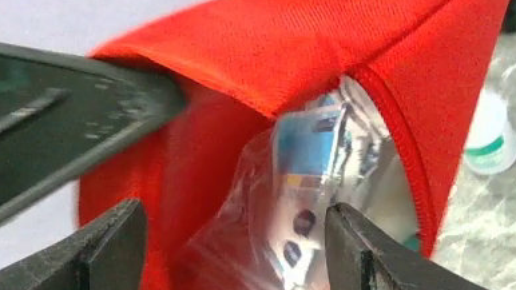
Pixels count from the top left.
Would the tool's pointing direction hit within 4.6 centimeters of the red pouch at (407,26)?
No.
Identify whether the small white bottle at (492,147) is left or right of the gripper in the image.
Right.
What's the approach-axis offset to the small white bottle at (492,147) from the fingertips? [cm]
Approximately 16.1 centimeters.
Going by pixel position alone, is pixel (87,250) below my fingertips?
Yes.
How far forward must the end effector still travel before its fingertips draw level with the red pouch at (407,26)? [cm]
Approximately 3.5 centimeters.
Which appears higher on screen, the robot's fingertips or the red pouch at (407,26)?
The red pouch at (407,26).
